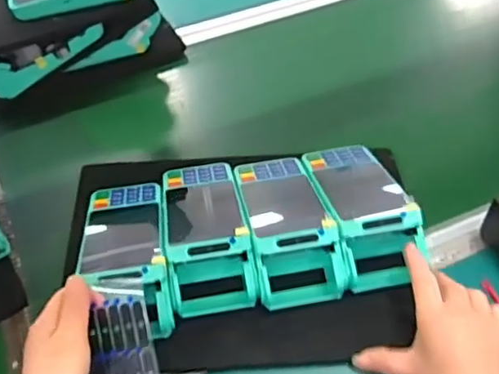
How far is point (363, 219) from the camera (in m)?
0.525
